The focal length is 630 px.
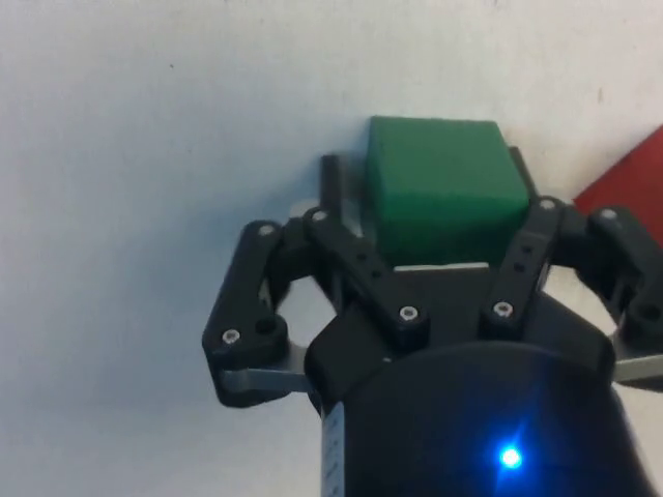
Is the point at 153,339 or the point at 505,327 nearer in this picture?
the point at 505,327

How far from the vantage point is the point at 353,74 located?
0.765ft

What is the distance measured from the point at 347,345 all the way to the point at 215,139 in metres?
0.137

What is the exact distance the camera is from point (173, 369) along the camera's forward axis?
1.120 ft

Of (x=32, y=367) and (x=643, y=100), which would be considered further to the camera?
(x=32, y=367)

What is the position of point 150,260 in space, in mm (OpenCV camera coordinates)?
(-84, 0, 290)

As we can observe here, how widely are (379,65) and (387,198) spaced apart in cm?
5.6

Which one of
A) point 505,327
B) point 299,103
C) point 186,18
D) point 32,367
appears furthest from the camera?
point 32,367

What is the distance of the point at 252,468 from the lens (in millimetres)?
409

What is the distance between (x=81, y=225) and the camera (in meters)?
0.275

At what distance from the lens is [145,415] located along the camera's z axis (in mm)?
368

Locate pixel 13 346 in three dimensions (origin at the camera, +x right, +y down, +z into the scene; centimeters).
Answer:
(-16.3, 4.4, 32.4)

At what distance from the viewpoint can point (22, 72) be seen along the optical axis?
22.9cm

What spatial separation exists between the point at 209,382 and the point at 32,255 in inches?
4.59

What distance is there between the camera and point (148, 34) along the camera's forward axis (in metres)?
0.222

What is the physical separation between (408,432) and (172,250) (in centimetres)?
20.0

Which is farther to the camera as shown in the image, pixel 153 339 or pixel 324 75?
pixel 153 339

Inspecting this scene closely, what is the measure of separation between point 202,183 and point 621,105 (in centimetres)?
16.9

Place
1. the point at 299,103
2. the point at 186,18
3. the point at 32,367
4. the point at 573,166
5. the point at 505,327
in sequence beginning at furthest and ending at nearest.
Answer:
the point at 32,367
the point at 573,166
the point at 299,103
the point at 186,18
the point at 505,327

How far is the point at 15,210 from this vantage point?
0.269 metres

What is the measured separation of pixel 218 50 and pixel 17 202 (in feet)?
0.367

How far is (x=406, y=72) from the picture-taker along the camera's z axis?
0.233 m

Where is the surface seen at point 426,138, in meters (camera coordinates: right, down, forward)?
(0.034, -0.045, 0.234)
